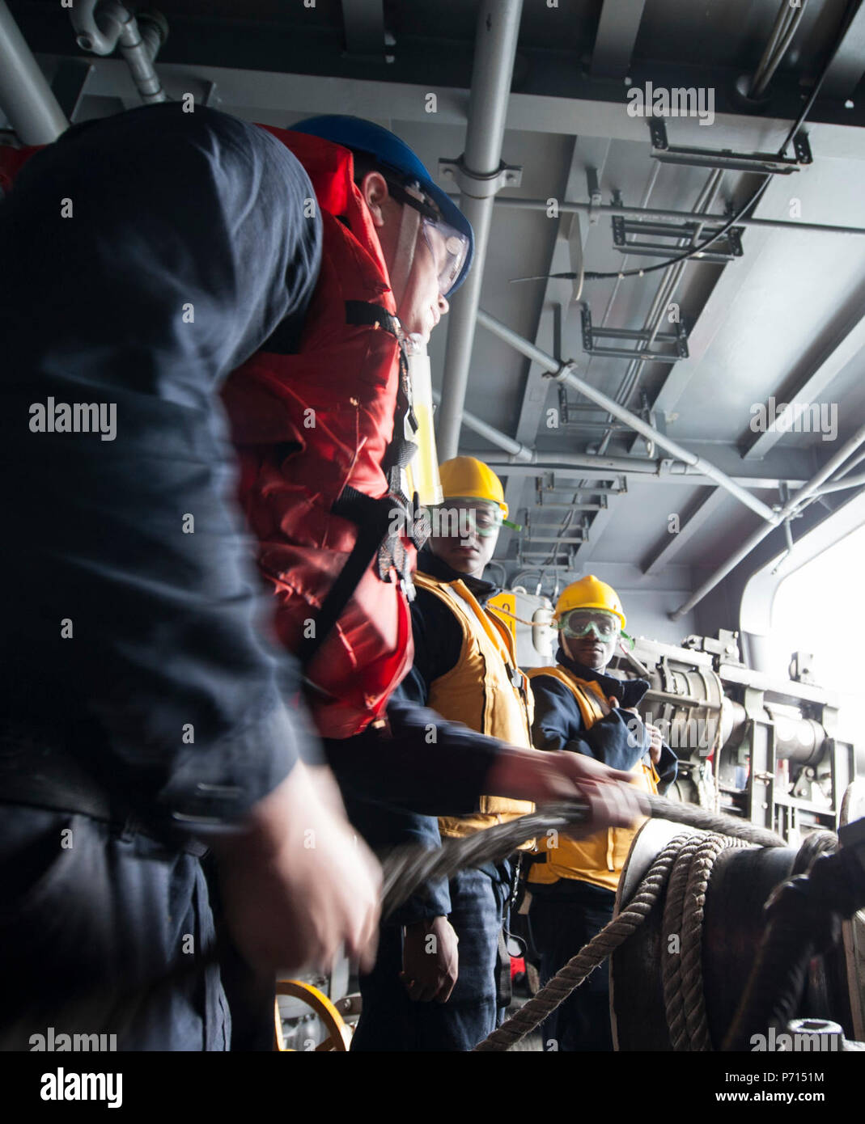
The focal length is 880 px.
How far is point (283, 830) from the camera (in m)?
0.557
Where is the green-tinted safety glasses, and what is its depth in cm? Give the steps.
Pixel: (468, 518)
Endpoints: (430, 518), (519, 524)
Span in the image = sqrt((519 - 430)^2 + (524 - 518)^2) = 89 px
Real span: about 23.3 cm
Distance from the camera = focal length * real span / span in the image = 880 * 23.3 / 89 = 230.4 cm
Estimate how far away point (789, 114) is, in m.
2.315
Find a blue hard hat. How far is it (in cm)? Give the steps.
Pixel: (394, 161)
Endpoints: (328, 114), (472, 237)
Span in the image = sqrt((472 - 328)^2 + (237 - 114)^2) = 189 px
Real span: about 23.1 cm
Distance from the camera = focal length * real span / span in the image = 880 * 23.1 / 189 = 107.6 cm
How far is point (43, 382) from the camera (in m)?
0.515
